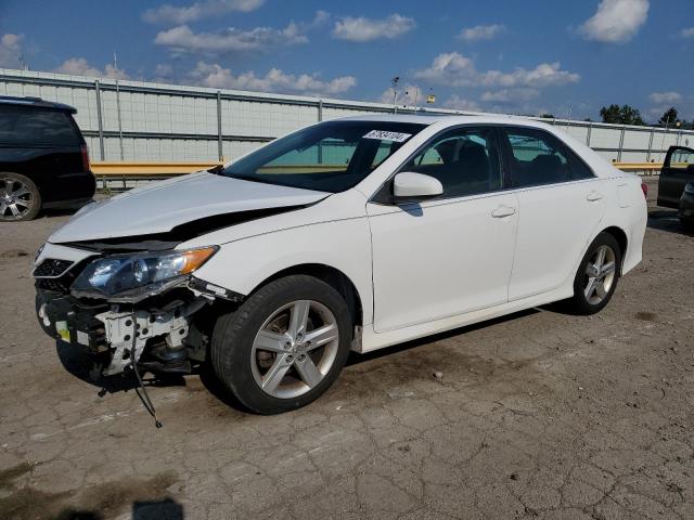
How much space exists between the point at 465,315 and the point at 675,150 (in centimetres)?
869

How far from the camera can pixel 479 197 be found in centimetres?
397

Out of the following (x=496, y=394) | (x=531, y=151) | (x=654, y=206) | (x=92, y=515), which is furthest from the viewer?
(x=654, y=206)

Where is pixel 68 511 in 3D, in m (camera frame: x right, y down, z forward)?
(-1.16, 1.05, 2.44)

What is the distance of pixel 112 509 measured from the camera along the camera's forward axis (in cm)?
246

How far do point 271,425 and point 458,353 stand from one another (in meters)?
1.63

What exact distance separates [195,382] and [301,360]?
83 centimetres

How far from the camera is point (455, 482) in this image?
8.87 ft

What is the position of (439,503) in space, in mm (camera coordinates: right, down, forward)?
(404, 1060, 2553)

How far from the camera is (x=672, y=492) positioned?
2.66 m

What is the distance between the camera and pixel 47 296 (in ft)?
10.1

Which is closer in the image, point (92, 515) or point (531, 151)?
point (92, 515)

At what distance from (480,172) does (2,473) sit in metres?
3.30

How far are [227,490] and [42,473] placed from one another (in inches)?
34.4

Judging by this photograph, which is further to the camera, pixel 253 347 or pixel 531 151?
pixel 531 151

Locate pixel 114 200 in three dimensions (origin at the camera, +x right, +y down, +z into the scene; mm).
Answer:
(-1433, -364, 3609)

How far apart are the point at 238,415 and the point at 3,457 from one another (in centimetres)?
114

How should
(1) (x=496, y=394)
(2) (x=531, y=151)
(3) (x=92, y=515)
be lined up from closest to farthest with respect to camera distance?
(3) (x=92, y=515)
(1) (x=496, y=394)
(2) (x=531, y=151)

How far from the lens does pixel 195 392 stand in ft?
11.6

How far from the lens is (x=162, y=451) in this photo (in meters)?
2.90

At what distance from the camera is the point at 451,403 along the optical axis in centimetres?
348

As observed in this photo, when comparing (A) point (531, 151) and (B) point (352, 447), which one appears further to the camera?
(A) point (531, 151)

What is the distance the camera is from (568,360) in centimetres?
422
